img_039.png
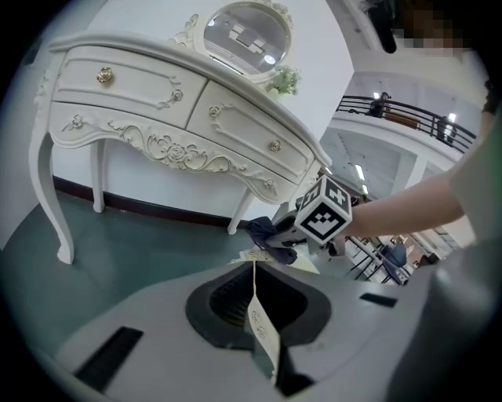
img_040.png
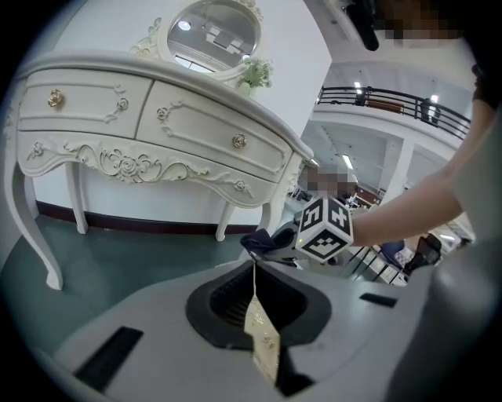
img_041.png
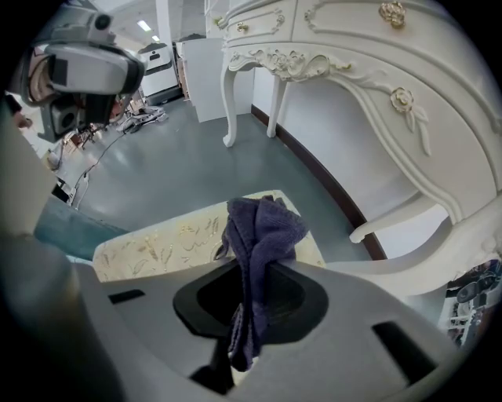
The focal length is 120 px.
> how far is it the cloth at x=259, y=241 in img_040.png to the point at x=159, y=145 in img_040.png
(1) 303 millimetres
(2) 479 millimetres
(1) 303 millimetres
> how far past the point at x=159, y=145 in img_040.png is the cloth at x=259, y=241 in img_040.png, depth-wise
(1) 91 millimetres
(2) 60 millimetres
(1) 91 millimetres
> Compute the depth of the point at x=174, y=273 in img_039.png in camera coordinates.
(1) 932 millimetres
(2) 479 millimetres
(2) 479 millimetres
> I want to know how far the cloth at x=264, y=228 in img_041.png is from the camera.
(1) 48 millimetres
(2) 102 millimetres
(2) 102 millimetres
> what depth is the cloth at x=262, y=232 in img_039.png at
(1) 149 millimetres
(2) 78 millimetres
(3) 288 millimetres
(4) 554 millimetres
(3) 288 millimetres
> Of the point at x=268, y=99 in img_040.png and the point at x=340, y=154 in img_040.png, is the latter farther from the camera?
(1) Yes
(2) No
(1) Yes
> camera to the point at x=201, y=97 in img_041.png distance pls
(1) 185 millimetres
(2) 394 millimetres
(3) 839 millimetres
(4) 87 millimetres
(3) 839 millimetres
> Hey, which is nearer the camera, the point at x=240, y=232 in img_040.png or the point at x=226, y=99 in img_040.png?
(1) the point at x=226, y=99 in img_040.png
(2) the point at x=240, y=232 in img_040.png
(1) the point at x=226, y=99 in img_040.png
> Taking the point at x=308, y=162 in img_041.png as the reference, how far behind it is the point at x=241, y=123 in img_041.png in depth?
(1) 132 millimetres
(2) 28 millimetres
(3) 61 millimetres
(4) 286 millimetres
(4) 286 millimetres
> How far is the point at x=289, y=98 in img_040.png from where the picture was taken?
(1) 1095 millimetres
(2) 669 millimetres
(2) 669 millimetres
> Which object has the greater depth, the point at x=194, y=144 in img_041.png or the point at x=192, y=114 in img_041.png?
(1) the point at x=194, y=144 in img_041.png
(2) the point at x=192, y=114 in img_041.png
(2) the point at x=192, y=114 in img_041.png
